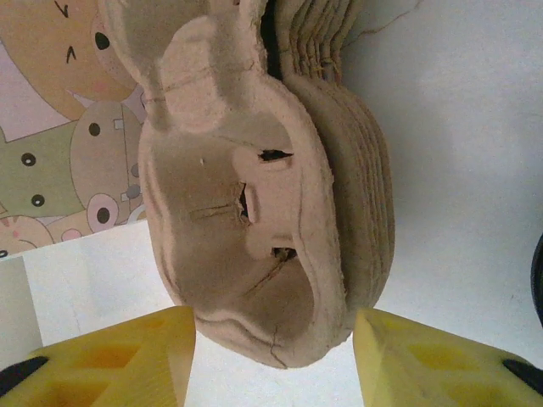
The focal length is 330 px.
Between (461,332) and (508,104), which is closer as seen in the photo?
(508,104)

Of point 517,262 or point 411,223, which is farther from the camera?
point 411,223

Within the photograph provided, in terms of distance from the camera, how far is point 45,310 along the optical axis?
58.0 centimetres

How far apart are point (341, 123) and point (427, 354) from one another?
0.209ft

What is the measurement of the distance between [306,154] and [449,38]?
0.327 feet

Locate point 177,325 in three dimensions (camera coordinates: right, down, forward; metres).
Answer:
(-0.022, 0.029, 0.080)

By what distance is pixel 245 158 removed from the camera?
0.543ft

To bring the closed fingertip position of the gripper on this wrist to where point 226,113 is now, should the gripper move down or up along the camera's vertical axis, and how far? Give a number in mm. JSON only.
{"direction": "up", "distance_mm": 64}

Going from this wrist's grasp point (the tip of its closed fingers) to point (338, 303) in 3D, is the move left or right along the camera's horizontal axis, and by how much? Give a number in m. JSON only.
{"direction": "right", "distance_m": 0.018}

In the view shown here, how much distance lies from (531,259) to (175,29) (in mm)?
181

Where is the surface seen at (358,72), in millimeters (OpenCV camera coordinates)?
(44, -65, 166)

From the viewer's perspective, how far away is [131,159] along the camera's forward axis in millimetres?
174

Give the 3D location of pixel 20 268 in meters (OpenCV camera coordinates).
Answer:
(-0.484, 0.126, 0.641)

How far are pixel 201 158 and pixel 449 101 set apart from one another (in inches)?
4.44

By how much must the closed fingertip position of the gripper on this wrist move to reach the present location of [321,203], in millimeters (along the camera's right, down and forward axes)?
(13, -34, -3)

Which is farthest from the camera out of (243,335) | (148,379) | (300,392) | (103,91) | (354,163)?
(300,392)

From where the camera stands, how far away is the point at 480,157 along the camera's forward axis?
0.460ft

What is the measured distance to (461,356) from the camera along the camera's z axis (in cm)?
6.8

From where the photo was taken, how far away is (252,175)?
0.549 feet

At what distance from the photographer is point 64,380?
0.193 feet

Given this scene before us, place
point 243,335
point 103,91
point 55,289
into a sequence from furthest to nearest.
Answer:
point 55,289 > point 103,91 > point 243,335

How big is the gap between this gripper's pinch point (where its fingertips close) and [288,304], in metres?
0.038

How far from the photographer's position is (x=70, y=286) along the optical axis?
1.565 ft

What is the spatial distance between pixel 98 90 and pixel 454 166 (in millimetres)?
166

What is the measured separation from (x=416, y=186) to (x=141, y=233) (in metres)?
0.258

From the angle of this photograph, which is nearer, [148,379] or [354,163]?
[148,379]

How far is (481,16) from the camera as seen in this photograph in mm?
131
